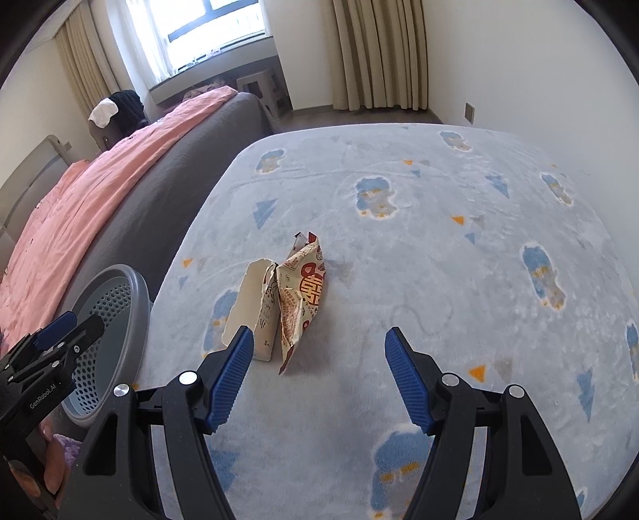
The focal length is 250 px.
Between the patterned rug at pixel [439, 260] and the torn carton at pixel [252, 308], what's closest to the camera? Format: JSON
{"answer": "torn carton"}
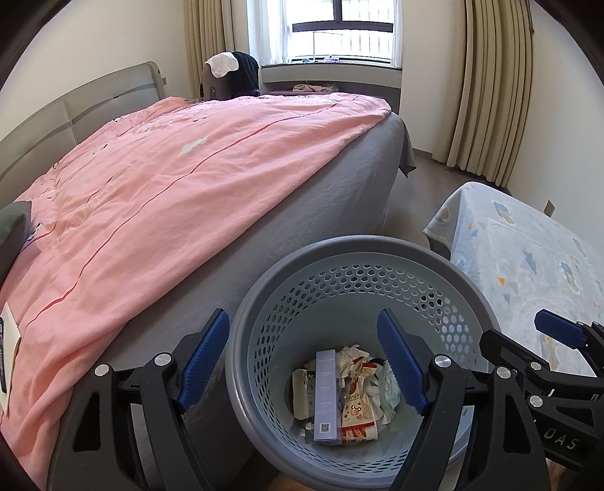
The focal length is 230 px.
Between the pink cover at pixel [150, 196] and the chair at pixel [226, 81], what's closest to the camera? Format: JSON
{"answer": "pink cover"}
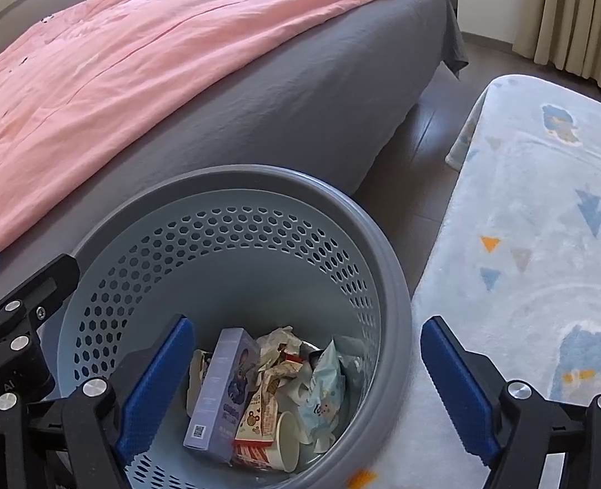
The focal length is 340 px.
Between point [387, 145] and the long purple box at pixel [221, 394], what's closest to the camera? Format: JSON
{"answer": "long purple box at pixel [221, 394]"}
